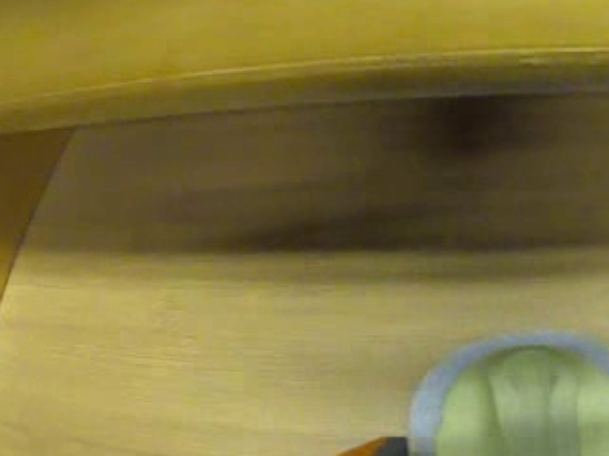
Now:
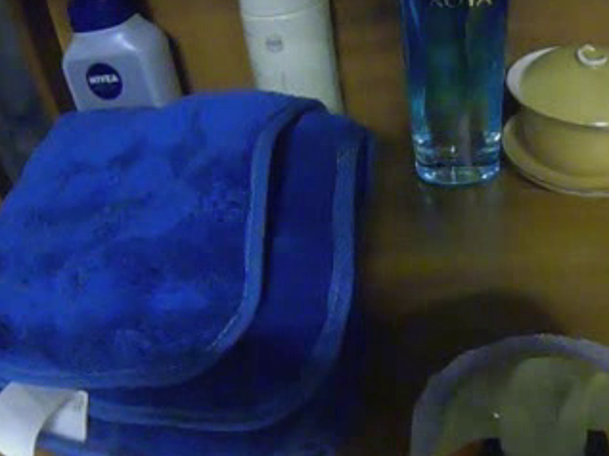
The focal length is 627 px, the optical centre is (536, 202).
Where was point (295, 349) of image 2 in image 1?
out of view
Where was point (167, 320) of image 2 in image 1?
out of view
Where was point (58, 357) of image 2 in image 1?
out of view
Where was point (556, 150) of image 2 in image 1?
out of view
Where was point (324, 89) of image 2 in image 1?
out of view
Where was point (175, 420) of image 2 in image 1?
out of view
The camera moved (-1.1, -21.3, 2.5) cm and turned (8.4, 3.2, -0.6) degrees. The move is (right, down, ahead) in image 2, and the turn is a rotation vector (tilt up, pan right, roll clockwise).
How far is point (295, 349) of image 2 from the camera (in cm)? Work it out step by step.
In image 1: out of view, so can't triangulate
Depth by eye ≈ 18.4 cm
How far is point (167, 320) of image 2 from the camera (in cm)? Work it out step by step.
In image 1: out of view, so can't triangulate
Depth by eye ≈ 17.3 cm
